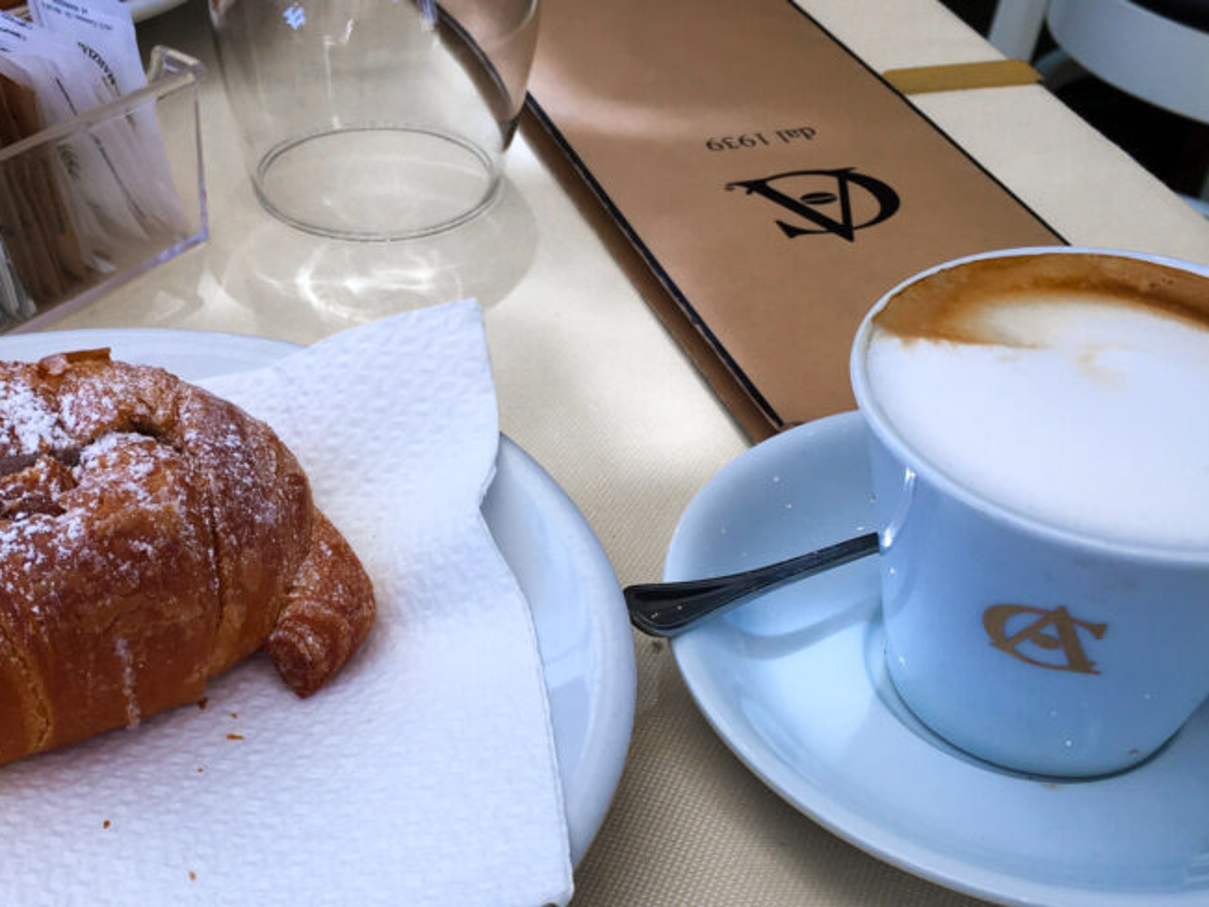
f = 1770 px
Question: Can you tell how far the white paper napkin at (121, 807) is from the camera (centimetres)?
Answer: 29.2 cm

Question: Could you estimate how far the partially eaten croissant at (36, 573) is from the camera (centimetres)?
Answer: 28.9 cm

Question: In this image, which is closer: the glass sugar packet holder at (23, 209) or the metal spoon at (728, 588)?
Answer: the metal spoon

